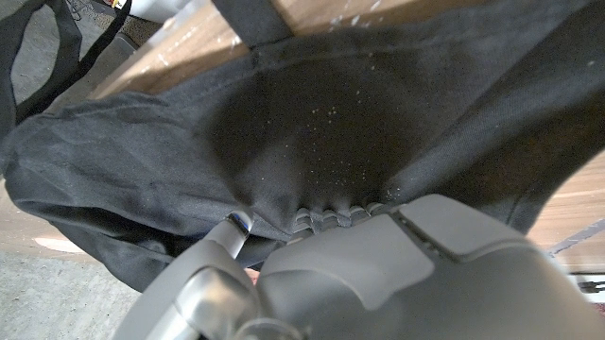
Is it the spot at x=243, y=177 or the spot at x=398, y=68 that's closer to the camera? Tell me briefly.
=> The spot at x=398, y=68 is nearer.
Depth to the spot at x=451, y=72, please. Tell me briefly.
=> It's 7.6cm away.
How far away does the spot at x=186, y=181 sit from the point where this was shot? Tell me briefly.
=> 12.5cm, roughly.
